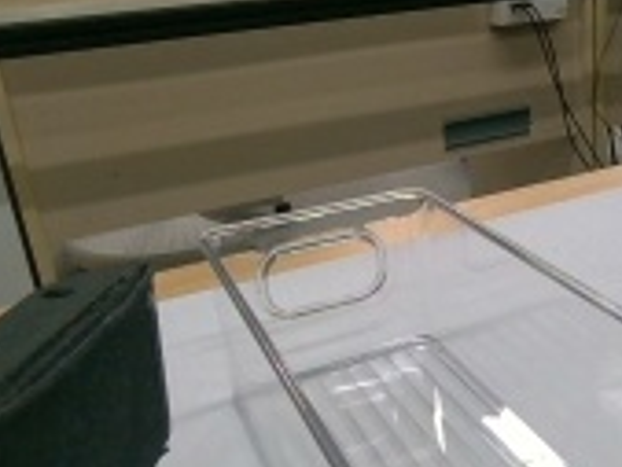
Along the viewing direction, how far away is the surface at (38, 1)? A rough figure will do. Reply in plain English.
Approximately 1.4 m.
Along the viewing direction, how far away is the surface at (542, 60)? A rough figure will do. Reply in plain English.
Approximately 1.7 m.
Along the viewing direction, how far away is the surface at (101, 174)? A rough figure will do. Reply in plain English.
Approximately 1.5 m.
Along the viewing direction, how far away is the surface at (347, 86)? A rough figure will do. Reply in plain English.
Approximately 1.6 m.
